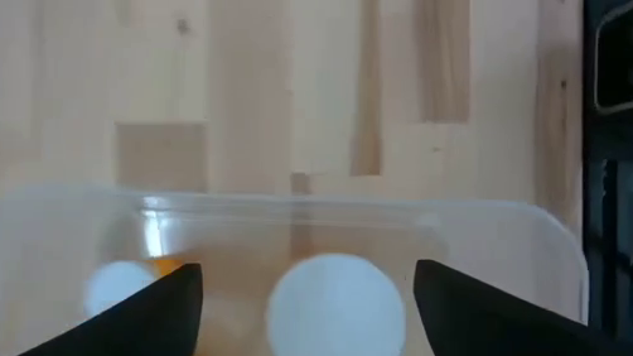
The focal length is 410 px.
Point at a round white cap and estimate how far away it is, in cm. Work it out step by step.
Pixel: (337, 321)
Opposite edges: (267, 322), (405, 322)
Span in pixels = 405 - 267 = 138 px
Real span ≈ 4.4 cm
Distance from the camera = focal length * real span / span in pixels = 410 * 4.4 / 138 = 13.1 cm
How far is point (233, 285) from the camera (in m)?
0.204
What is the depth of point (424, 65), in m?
0.200
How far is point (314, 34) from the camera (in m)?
0.203
